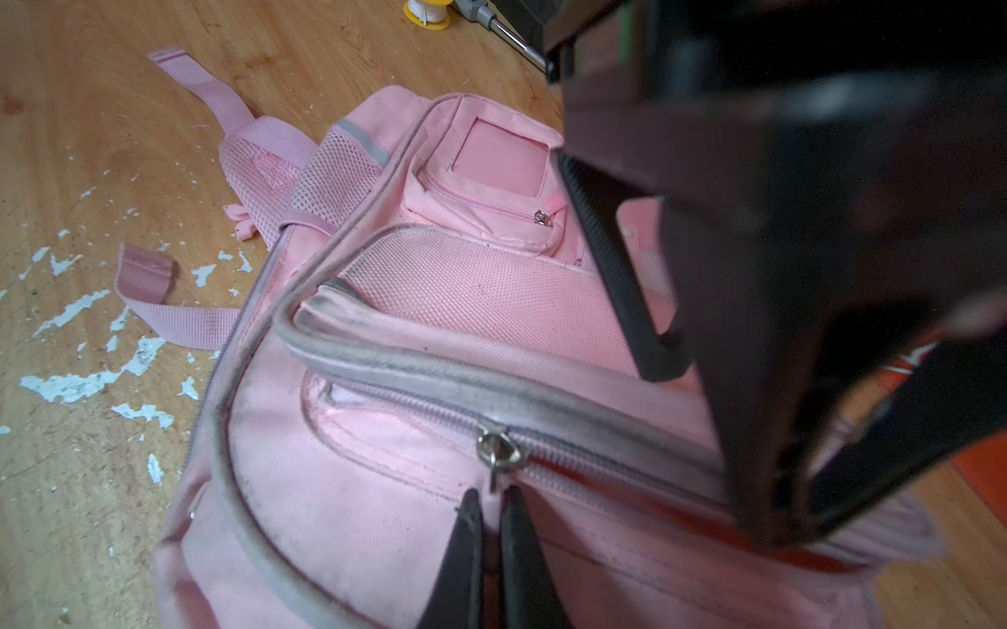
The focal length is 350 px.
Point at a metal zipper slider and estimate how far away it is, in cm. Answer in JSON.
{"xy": [498, 451], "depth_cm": 9.4}
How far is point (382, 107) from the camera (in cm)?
26.6
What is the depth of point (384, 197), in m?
0.217
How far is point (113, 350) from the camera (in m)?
0.206
